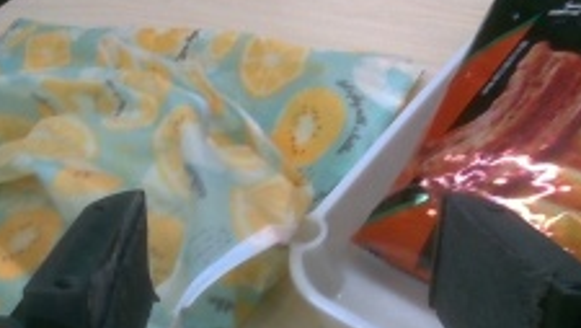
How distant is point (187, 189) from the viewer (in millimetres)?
219

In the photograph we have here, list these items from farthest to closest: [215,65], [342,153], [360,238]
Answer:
[215,65], [342,153], [360,238]

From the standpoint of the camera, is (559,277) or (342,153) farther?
(342,153)

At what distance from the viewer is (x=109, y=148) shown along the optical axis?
0.239 m

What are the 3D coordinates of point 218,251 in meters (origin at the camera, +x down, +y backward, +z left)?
(0.030, -0.190, 0.025)

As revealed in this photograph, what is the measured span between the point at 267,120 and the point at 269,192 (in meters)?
0.111

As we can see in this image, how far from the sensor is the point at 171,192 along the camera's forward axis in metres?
0.222

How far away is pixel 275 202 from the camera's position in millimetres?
208

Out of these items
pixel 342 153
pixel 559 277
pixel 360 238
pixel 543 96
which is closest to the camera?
pixel 559 277

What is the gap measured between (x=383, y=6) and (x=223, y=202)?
0.228 meters

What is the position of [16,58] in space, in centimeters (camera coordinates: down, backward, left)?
(-8.4, -43.0, 21.7)

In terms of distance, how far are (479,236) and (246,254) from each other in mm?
104

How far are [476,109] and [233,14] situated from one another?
0.255 meters

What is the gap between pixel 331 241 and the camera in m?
0.229

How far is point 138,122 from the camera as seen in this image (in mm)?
255

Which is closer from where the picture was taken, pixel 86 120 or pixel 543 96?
pixel 543 96

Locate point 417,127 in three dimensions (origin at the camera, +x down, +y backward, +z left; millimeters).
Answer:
(-15, -251, -54)

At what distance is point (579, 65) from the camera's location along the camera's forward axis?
7.30 inches

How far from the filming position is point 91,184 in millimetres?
220

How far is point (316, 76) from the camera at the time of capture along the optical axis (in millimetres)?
315

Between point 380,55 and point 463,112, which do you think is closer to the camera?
point 463,112

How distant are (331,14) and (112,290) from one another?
341mm

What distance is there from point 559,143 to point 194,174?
0.127 metres
